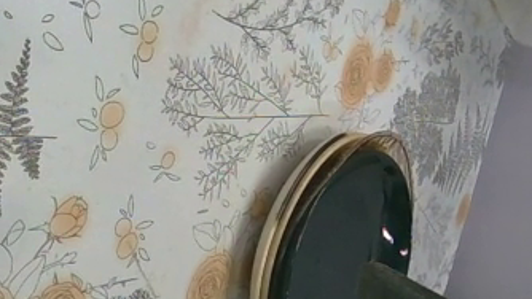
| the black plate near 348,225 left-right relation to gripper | right |
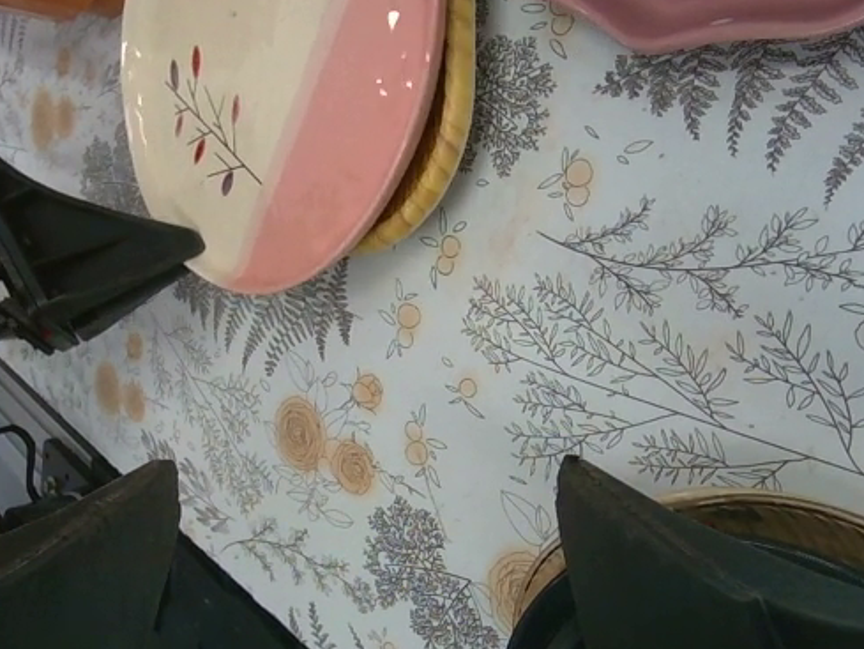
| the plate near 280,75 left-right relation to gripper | left |
